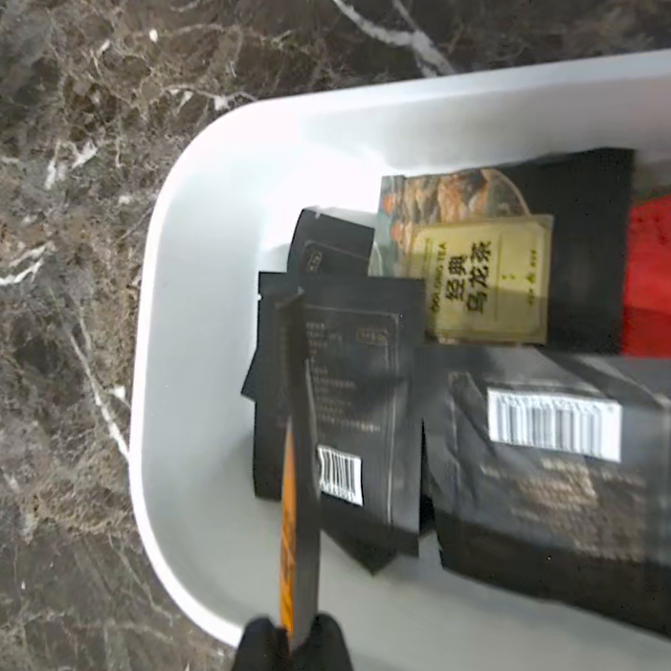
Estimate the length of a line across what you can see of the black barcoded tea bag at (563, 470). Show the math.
Real size ≈ 7.5 cm
Edge pixels: (554, 599), (573, 353)
Size in pixels = √((573 − 554)² + (599 − 353)²) = 247 px
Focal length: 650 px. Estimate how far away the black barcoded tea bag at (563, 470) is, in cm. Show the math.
Distance from the camera = focal length × real size ÷ size in pixels = 650 × 7.5 ÷ 247 = 19.7 cm
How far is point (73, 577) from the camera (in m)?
0.336
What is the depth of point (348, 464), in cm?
23.0
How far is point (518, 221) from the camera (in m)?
0.203
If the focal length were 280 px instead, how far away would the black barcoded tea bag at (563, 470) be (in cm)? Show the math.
Distance from the camera = focal length × real size ÷ size in pixels = 280 × 7.5 ÷ 247 = 8.5 cm
